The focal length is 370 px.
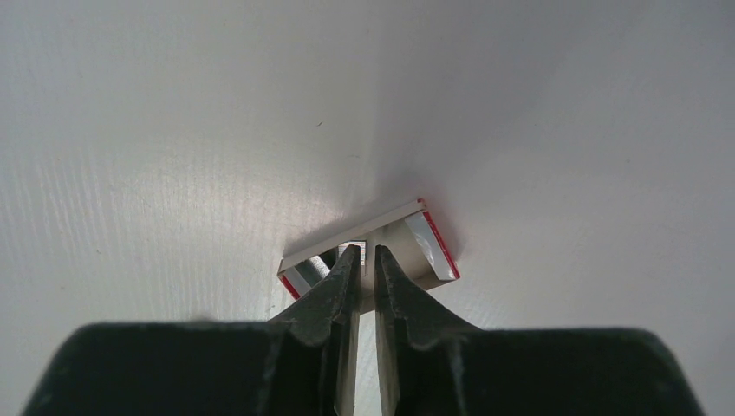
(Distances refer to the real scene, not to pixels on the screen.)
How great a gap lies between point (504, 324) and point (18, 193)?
218 millimetres

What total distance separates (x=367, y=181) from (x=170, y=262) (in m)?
0.096

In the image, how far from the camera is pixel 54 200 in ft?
0.488

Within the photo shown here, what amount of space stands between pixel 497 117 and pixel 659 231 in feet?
0.296

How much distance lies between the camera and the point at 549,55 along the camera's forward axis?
119mm

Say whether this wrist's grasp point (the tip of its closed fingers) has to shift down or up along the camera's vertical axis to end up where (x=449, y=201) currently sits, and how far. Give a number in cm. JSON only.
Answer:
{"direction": "up", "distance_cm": 2.0}

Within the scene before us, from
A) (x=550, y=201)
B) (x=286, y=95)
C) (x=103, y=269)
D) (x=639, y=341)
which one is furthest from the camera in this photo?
(x=103, y=269)

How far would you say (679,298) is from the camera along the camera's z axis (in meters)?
0.174

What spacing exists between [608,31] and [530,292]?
11.0 cm

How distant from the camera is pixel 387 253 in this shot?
0.424 ft

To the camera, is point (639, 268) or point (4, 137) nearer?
point (4, 137)

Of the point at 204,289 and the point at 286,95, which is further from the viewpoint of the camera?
the point at 204,289

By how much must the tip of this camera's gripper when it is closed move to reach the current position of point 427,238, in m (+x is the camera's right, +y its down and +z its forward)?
(0.025, -0.005, 0.005)

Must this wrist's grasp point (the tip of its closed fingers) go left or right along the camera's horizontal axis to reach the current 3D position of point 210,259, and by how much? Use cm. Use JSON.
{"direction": "left", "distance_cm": 6.9}

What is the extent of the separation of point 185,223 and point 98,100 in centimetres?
5.4

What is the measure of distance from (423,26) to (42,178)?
0.153 m

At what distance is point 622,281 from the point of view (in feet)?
0.552

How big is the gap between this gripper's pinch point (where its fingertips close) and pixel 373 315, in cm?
4.6

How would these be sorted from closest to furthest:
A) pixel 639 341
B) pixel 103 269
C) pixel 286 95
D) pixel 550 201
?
pixel 639 341 < pixel 286 95 < pixel 550 201 < pixel 103 269

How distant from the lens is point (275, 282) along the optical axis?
17.0cm

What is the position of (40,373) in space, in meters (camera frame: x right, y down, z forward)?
(-0.184, 0.092, 0.206)

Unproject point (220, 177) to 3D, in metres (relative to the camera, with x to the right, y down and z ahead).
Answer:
(-0.058, -0.012, 0.143)

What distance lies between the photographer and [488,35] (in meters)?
0.116

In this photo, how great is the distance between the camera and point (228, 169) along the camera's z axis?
5.54 inches

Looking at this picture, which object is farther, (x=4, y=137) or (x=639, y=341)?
(x=4, y=137)

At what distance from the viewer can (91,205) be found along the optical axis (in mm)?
150

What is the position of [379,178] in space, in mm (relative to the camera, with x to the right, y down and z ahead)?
(3, -12, 142)
